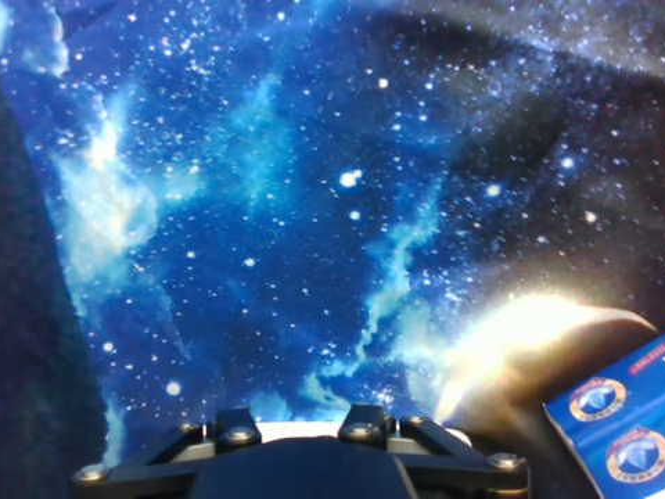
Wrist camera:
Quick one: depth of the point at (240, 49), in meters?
0.284 meters.
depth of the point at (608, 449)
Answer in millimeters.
314 millimeters.
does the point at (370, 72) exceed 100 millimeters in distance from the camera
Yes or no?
Yes.
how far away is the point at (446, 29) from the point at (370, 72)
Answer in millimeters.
36 millimeters.
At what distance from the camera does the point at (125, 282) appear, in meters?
0.314 meters.
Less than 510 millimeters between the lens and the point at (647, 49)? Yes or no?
Yes.
